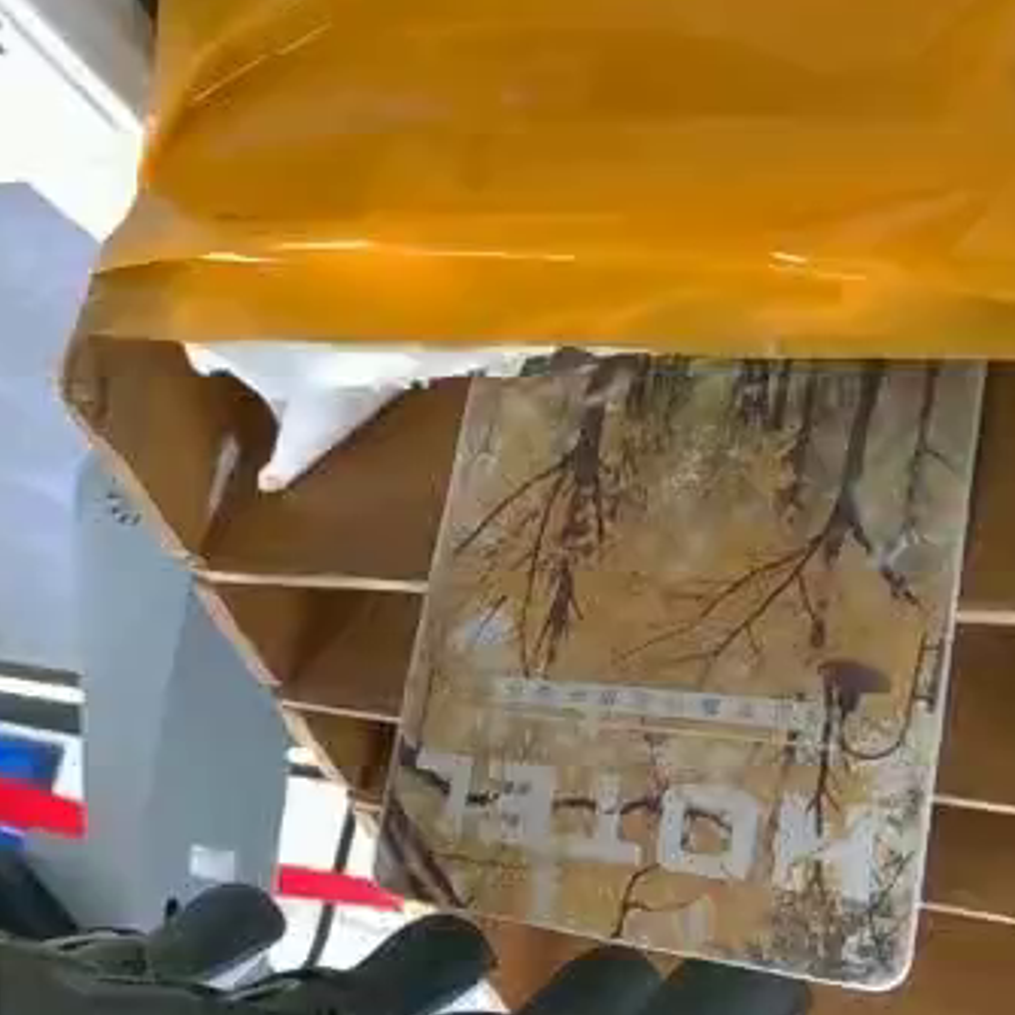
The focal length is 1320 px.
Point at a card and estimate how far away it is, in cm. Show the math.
Location: (688, 654)
Opposite edges: (423, 611), (947, 680)
Size in the image = √((947 - 423)² + (680 - 611)²) = 529 px
Physical size ≈ 5.1 cm
Distance = focal length · physical size / size in the image = 1320 · 5.1 / 529 = 12.7 cm
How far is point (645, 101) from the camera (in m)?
0.11
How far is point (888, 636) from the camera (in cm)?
11.4
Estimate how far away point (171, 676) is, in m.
1.26
